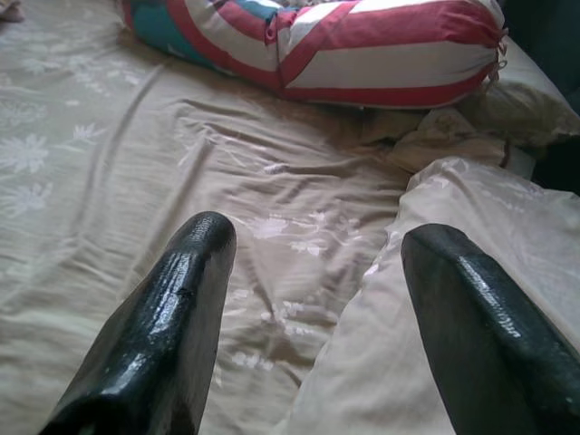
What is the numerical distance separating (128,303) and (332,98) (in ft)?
2.593

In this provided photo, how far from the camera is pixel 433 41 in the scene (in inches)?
24.56

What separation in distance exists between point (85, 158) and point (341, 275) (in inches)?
17.09

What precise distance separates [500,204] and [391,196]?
7.39 inches

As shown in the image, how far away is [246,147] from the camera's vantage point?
2.270ft

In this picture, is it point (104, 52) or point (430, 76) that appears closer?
point (430, 76)

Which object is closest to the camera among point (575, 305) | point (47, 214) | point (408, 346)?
point (408, 346)

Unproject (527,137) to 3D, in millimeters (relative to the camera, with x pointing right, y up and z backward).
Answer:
(511, 174, -773)

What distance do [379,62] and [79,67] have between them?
62.8 cm

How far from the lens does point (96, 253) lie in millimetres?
444

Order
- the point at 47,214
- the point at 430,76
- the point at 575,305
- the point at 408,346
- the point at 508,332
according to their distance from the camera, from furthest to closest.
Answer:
1. the point at 430,76
2. the point at 47,214
3. the point at 575,305
4. the point at 408,346
5. the point at 508,332

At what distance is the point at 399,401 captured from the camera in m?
0.281

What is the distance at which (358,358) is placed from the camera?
12.64 inches

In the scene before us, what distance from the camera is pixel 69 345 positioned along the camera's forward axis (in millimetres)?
355

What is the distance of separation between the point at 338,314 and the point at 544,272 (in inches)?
9.99

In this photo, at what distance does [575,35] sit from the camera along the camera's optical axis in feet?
2.800

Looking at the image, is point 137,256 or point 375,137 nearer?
point 137,256

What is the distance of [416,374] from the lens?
303 millimetres

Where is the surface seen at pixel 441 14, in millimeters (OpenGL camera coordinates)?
(259, 349, -616)

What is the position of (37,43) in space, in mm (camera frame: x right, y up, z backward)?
(-567, 392, -807)

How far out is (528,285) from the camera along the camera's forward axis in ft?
1.354

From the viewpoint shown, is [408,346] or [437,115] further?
[437,115]

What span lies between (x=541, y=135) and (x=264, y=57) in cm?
62.2
